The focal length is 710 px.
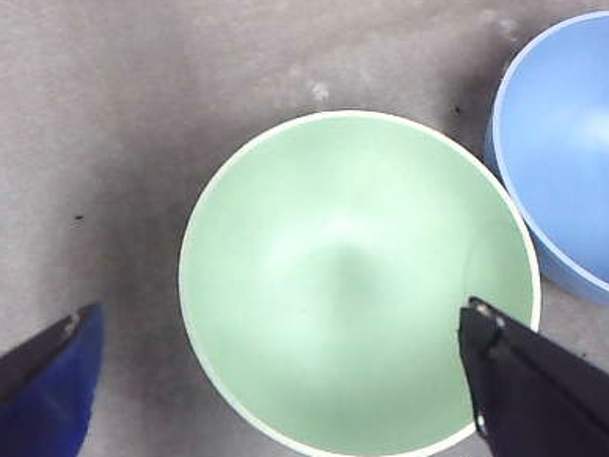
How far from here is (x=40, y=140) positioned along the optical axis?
39.7cm

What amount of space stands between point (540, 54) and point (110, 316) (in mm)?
254

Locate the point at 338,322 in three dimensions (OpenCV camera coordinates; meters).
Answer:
(0.017, 0.047, 0.360)

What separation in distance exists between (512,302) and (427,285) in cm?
5.1

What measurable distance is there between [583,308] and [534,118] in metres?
0.103

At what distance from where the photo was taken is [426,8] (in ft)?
1.446

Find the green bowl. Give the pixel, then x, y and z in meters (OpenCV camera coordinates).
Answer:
(358, 281), at (0.028, 0.027, 0.368)

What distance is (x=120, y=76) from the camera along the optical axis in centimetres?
41.3

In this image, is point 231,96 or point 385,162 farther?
point 231,96

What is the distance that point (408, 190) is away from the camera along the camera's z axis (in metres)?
0.351

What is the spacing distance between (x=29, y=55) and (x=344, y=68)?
0.188m

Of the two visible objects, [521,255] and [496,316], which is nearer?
[496,316]

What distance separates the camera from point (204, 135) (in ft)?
1.325

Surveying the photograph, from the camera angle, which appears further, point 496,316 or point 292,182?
point 292,182

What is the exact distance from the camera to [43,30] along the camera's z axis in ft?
1.380

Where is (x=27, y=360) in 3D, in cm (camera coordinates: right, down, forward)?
(-3.7, 1.8, 9.6)

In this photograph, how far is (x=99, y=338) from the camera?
12.0 centimetres

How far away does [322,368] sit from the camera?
344 millimetres
